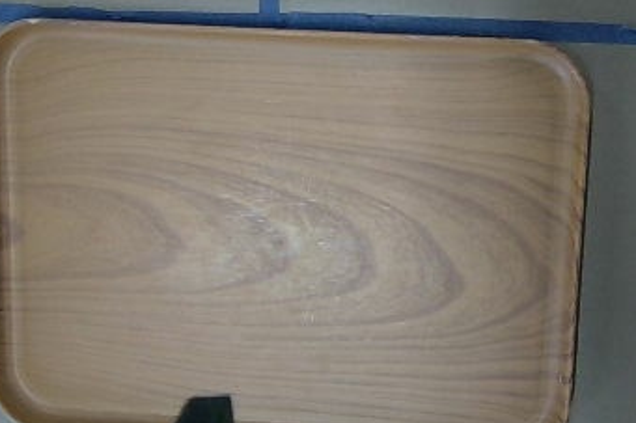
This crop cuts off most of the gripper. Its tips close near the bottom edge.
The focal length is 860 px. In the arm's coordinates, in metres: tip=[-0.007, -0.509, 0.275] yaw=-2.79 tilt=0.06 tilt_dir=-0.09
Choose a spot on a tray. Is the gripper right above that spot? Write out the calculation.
Tray: pixel (318, 228)
Spot straight below the gripper: (481, 167)
Error right in the picture ≈ -0.086 m
Error up in the picture ≈ -0.032 m
Picture right, in the arm's axes = (cos(yaw), sin(yaw)) = (cos(-2.79), sin(-2.79)) = (-0.939, -0.344)
Picture up, in the arm's axes = (-sin(yaw), cos(yaw)) = (0.344, -0.939)
Move = error right * picture right + error up * picture up = -0.086 * (-0.939, -0.344) + (-0.032) * (0.344, -0.939) = (0.070, 0.060) m
New position = tip + move = (-0.007, -0.509) + (0.070, 0.060) = (0.063, -0.449) m
Distance to move = sqrt(0.070^2 + 0.060^2) = 0.092 m
Lined up (within 0.02 m)? 0.092 >= 0.02, so no
